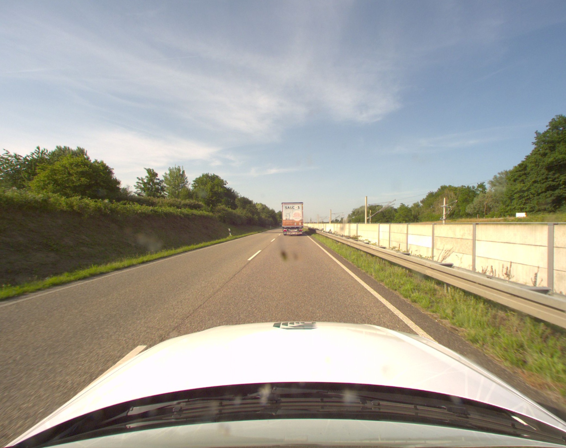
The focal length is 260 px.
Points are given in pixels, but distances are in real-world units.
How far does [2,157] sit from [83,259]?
158 ft

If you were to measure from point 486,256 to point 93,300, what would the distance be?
19111mm

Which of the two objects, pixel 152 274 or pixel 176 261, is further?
pixel 176 261

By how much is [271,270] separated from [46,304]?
5.30 m

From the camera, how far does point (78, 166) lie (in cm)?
2909

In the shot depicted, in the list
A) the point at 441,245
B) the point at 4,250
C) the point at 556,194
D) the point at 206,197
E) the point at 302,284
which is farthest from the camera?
the point at 556,194

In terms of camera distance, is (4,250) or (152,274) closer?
(152,274)

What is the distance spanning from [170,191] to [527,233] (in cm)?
7112

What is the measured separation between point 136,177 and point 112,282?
54.0 meters

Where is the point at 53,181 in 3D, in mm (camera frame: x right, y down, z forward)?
(-24660, -4470, 28949)

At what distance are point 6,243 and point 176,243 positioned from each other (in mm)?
10993

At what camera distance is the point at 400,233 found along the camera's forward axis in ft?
93.4

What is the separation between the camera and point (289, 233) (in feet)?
102

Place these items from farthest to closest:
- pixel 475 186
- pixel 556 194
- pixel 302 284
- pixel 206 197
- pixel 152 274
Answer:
pixel 475 186
pixel 556 194
pixel 206 197
pixel 152 274
pixel 302 284

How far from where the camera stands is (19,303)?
529cm

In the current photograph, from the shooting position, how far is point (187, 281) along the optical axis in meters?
7.04

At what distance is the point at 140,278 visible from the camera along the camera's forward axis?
7550mm

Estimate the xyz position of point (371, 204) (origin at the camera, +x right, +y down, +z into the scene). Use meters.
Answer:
(14.32, -3.18, 42.04)

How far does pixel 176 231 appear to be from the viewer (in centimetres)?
2346

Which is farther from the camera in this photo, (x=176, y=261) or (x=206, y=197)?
(x=206, y=197)

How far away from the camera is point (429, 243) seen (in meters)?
22.3

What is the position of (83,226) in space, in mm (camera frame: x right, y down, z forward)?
(-10348, 100, 13998)

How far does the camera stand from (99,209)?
54.5 feet
